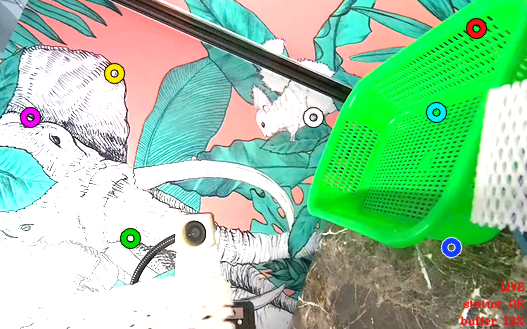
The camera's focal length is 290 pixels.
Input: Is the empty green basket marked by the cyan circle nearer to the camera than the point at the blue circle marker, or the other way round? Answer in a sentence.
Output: The point at the blue circle marker is closer.
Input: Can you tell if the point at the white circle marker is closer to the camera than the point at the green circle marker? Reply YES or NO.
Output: NO
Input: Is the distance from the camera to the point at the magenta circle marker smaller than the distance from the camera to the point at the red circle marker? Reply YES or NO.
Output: NO
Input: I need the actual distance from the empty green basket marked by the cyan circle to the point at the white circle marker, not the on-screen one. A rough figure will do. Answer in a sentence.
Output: The distance is about 35cm.
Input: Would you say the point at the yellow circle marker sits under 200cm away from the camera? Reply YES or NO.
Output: YES
